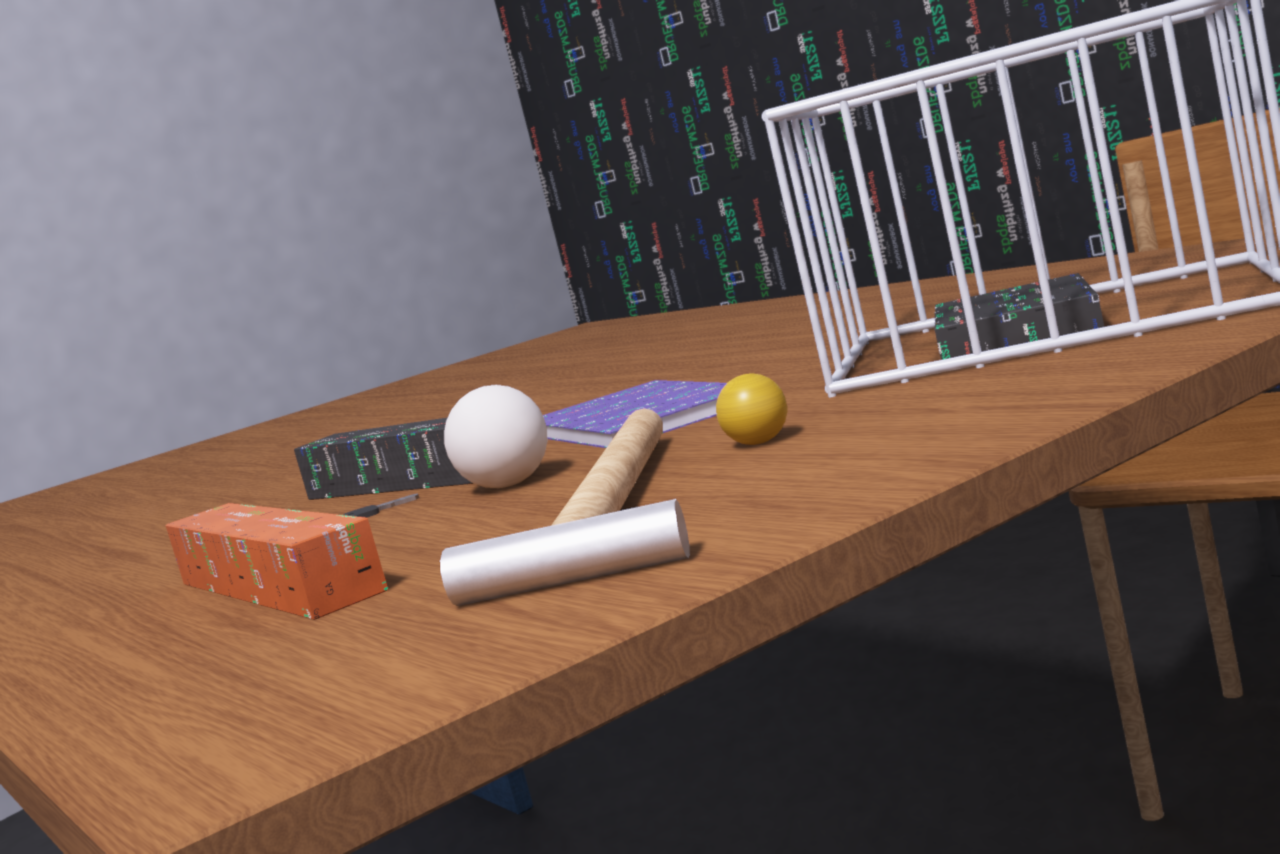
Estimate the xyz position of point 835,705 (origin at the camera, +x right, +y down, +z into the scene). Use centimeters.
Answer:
(34.5, 49.2, 246.8)

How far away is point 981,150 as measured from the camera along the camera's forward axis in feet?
11.627

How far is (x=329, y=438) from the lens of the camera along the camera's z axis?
3.493ft

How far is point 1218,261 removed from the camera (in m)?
1.056

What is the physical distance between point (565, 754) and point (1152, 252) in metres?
1.617

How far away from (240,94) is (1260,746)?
283.9 cm

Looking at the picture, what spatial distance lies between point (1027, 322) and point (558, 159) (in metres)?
3.569

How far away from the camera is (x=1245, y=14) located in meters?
0.873

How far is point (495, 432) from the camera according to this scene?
2.873ft

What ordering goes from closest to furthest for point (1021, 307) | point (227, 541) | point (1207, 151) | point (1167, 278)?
point (227, 541)
point (1021, 307)
point (1167, 278)
point (1207, 151)

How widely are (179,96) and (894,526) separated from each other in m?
3.236

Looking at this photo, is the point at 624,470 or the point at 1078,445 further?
the point at 624,470

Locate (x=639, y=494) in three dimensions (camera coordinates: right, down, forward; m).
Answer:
(0.000, 0.038, 0.786)

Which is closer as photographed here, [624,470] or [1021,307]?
[624,470]

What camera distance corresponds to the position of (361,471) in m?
1.018

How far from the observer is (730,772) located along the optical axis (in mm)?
2302

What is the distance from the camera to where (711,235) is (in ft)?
13.503
